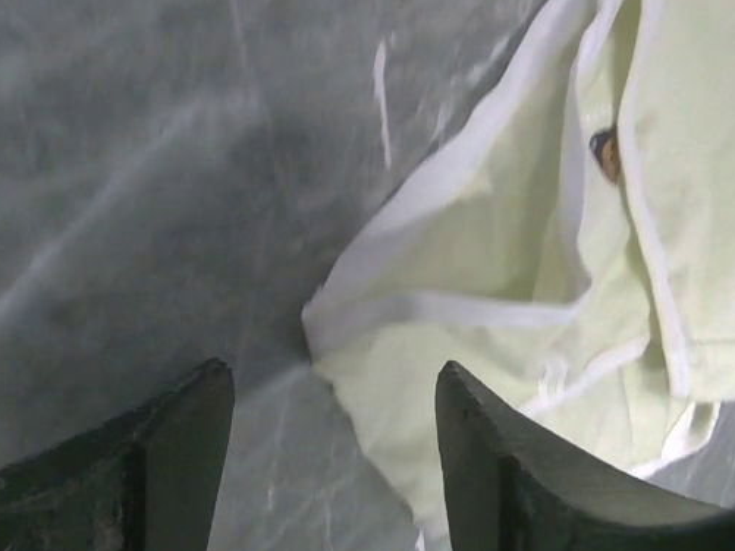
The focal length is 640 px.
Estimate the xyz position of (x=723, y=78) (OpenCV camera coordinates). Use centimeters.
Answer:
(13.1, -7.3, 23.7)

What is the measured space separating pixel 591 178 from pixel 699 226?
0.257 ft

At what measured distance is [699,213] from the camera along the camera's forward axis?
260 mm

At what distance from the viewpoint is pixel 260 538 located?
17.1 centimetres

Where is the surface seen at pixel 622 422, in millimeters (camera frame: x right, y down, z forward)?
(109, 63, 269)

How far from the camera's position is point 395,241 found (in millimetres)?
173

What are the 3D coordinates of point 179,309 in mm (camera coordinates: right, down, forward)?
(-42, 8, 142)

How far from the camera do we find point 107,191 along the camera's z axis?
4.97 inches

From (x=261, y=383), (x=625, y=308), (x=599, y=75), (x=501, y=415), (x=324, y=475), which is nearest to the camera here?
(x=501, y=415)

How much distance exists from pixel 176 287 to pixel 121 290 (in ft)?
0.040

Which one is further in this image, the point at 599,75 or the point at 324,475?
the point at 599,75

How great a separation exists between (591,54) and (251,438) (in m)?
0.154

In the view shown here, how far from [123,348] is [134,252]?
0.021 meters

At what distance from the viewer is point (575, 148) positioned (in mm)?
201

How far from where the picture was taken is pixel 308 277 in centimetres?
15.9

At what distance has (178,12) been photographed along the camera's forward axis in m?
0.126

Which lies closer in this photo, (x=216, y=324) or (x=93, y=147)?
(x=93, y=147)

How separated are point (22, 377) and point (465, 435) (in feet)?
0.291

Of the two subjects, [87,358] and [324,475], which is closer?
[87,358]

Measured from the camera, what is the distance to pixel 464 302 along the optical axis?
0.593 feet

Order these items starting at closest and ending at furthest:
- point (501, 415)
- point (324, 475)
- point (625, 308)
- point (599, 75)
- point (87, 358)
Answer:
point (501, 415) < point (87, 358) < point (324, 475) < point (599, 75) < point (625, 308)

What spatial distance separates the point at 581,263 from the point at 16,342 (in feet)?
0.518

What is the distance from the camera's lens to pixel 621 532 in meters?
0.045
